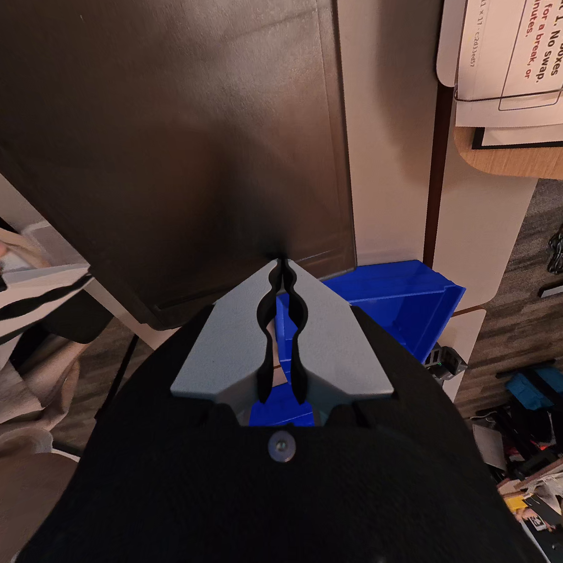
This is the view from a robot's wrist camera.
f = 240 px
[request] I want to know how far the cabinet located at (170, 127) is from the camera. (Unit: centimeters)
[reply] 10.5 cm
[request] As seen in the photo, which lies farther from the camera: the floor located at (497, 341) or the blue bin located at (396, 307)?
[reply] the floor
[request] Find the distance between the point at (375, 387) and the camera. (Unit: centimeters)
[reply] 6.5 cm
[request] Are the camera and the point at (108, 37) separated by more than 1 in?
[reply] yes
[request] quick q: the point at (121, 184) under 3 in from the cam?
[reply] no
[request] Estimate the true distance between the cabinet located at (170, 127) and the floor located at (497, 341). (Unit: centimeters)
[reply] 281.0 cm
